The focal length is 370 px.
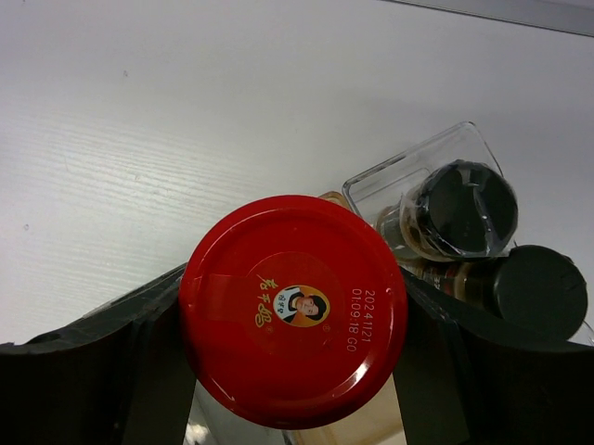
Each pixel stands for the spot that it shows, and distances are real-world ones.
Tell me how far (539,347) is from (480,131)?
0.23m

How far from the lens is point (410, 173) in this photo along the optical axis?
0.25 m

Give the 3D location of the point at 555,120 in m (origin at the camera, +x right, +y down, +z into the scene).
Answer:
(0.186, -0.071, 0.257)

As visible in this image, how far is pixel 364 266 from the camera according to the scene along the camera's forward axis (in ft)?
0.34

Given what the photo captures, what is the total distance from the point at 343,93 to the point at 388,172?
0.07 meters

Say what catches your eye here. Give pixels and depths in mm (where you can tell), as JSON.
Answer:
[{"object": "clear tray", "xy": [445, 149]}, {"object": "red-lidded jar", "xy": [292, 279], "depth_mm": 104}]

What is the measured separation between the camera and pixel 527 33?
0.26m

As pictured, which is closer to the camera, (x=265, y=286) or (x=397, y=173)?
(x=265, y=286)

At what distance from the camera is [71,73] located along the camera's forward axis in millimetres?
267

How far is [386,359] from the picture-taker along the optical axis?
10.1cm

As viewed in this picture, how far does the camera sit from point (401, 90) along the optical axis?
0.26m

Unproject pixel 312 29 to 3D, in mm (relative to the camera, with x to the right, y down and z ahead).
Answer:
(14, -141, 267)

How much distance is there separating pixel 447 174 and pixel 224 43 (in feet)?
0.66

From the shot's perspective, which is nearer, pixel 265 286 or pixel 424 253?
pixel 265 286

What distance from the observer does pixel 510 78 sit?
26.0cm

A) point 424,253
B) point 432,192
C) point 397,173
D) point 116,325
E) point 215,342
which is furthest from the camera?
point 397,173

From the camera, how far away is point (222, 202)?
0.837 ft

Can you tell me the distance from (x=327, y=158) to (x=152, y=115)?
129 millimetres
